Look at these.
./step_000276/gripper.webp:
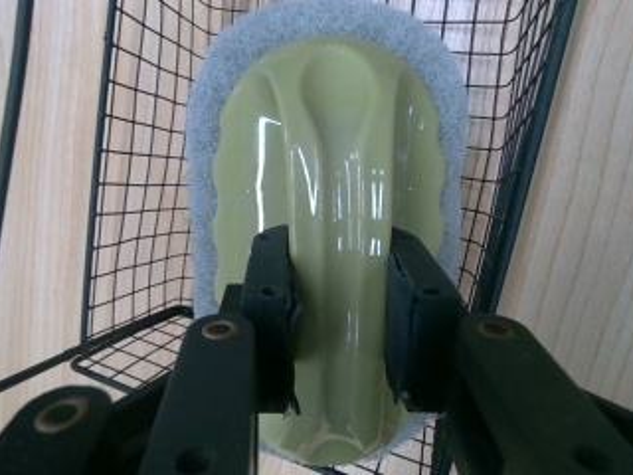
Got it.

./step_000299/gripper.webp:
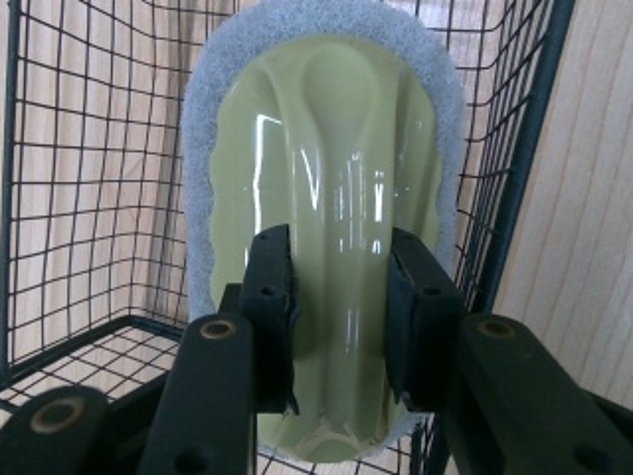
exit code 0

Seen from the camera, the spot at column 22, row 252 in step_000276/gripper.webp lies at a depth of 29.1 cm.
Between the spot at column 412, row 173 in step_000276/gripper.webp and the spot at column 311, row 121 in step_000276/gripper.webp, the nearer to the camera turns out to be the spot at column 311, row 121 in step_000276/gripper.webp.
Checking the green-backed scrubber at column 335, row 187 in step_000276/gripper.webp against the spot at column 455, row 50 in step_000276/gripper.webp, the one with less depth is the green-backed scrubber at column 335, row 187 in step_000276/gripper.webp.
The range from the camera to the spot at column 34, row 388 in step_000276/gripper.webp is 30.6 cm.
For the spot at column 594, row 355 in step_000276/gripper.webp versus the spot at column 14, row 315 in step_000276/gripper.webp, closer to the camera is the spot at column 594, row 355 in step_000276/gripper.webp.
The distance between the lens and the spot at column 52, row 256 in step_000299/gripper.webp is 23.1 cm.
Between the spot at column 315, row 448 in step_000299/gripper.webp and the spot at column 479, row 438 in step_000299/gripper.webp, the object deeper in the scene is the spot at column 315, row 448 in step_000299/gripper.webp.
